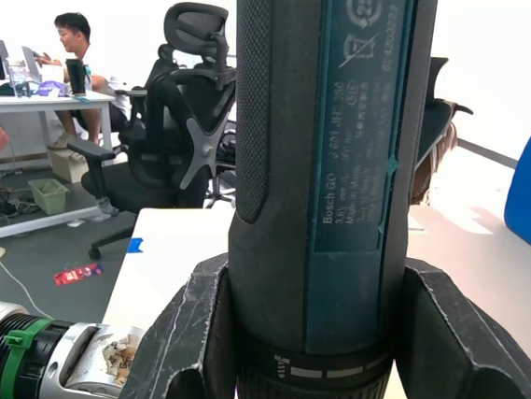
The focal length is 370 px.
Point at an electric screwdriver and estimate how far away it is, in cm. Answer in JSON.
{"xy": [332, 72], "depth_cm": 5.6}
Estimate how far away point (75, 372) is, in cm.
21.1
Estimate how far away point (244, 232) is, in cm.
6.8
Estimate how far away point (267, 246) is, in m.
0.065
